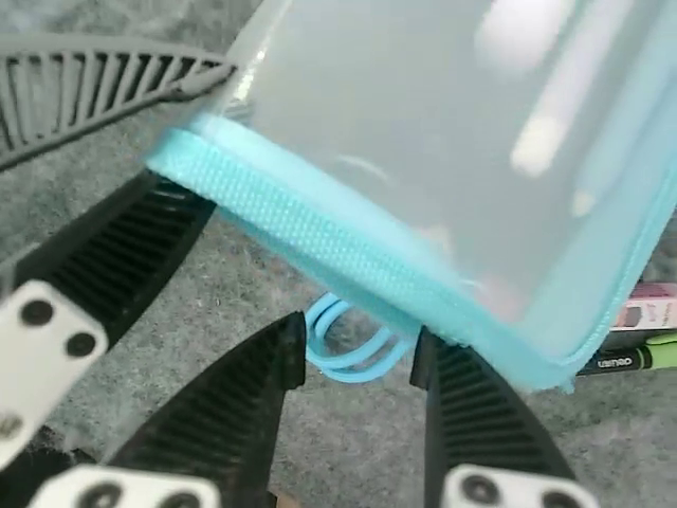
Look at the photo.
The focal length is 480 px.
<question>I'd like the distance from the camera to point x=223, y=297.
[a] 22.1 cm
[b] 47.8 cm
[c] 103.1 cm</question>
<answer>a</answer>
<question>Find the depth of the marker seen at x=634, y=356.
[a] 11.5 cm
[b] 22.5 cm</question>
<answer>b</answer>
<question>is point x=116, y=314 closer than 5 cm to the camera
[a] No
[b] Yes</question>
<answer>a</answer>
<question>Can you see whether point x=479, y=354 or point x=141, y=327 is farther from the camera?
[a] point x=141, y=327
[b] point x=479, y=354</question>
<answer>a</answer>
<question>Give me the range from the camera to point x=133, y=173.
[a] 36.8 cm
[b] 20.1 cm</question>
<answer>b</answer>
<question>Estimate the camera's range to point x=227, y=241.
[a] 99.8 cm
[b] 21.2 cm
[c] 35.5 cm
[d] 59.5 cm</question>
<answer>b</answer>
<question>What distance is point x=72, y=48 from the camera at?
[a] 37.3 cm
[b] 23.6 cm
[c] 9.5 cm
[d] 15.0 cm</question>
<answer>c</answer>
